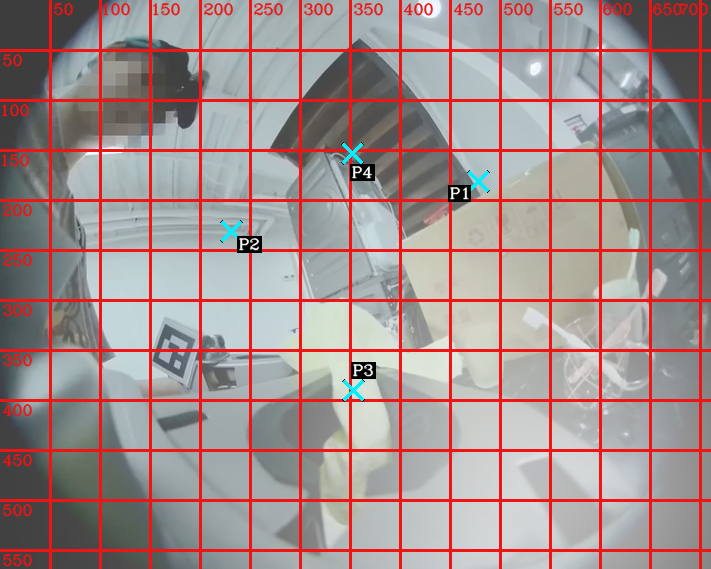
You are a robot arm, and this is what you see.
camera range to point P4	5 feet
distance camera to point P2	6 feet
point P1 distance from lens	5 feet
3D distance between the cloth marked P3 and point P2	9 feet
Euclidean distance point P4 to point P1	4 feet
